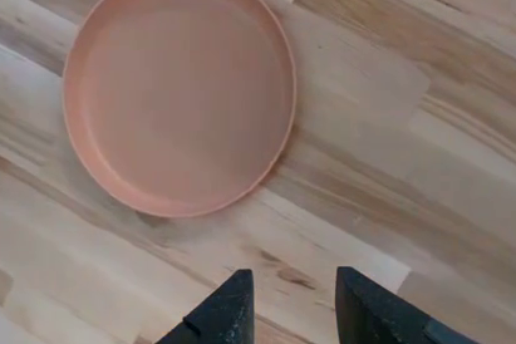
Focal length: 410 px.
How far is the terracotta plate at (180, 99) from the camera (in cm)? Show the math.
True size ≈ 18.8 cm
Opposite edges: (64, 104), (295, 104)
Apparent size = 295 − 64 = 231 px
Distance = focal length × true size ÷ apparent size = 410 × 18.8 ÷ 231 = 33.4 cm
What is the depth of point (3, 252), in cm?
36.8
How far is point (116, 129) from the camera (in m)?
0.337
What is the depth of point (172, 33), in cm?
32.2
